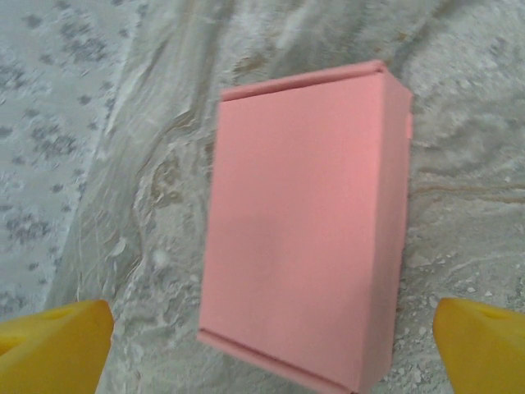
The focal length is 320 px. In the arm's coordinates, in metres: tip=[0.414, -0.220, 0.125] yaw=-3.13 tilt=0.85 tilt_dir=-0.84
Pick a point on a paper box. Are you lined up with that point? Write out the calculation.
Paper box: at (308, 222)
Spot straight below the gripper: (353, 295)
Gap right in the image ≈ -0.020 m
Gap up in the image ≈ 0.032 m
Image right, in the arm's axes = (cos(yaw), sin(yaw)) = (cos(-3.13), sin(-3.13)) = (-1.000, -0.012)
Image up, in the arm's axes = (-sin(yaw), cos(yaw)) = (0.012, -1.000)
Move = gap right × image right + gap up × image up = -0.020 × (-1.000, -0.012) + 0.032 × (0.012, -1.000) = (0.020, -0.032) m
Goal = tip + move = (0.414, -0.220) + (0.020, -0.032) = (0.434, -0.252) m
Distance to move = √(0.020² + (-0.032)²) = 0.038 m
Lined up (within 0.02 m)? 0.038 ≥ 0.02, so no
